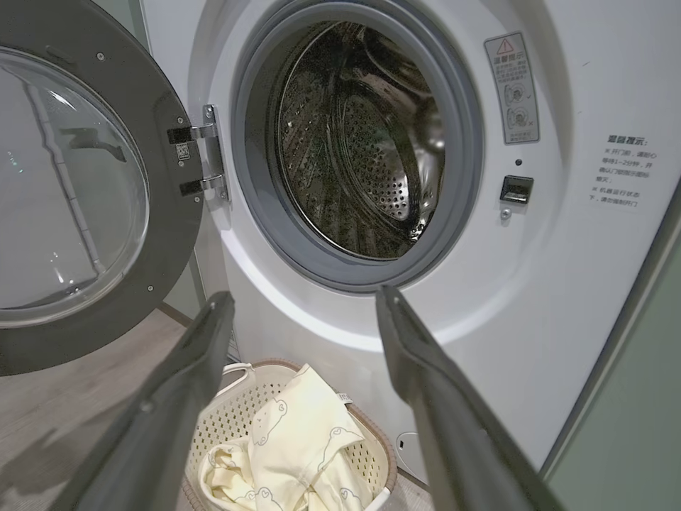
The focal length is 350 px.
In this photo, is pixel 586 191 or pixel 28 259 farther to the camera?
pixel 28 259

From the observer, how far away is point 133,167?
0.43 metres

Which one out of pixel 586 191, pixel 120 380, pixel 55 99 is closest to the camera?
pixel 586 191

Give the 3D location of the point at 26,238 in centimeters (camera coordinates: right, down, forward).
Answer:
(-38.6, -2.1, 38.2)

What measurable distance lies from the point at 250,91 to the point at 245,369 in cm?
42.9

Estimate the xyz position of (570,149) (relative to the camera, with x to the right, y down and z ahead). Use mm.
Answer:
(165, -77, 263)

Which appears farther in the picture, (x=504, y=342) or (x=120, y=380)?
(x=120, y=380)

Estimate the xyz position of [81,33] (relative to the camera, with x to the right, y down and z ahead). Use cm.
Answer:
(-28.1, -24.2, 33.8)

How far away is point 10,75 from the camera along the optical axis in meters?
0.32

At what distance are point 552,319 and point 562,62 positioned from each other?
0.673ft

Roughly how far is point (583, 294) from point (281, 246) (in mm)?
363

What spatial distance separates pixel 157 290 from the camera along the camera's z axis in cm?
51.9

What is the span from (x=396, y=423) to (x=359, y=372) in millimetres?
89

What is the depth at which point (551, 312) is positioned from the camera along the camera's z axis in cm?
31.8

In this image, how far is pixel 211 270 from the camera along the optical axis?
0.64 meters

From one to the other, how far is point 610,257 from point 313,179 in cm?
54.3

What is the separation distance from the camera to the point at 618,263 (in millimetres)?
276

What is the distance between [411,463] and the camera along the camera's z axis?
0.53 m

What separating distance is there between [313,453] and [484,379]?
0.22 m

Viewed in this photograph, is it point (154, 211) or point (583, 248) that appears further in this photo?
point (154, 211)

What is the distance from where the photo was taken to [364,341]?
484 millimetres

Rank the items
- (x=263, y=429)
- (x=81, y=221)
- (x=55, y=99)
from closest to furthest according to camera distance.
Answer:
(x=55, y=99) < (x=81, y=221) < (x=263, y=429)

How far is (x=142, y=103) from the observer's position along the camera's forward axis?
406mm
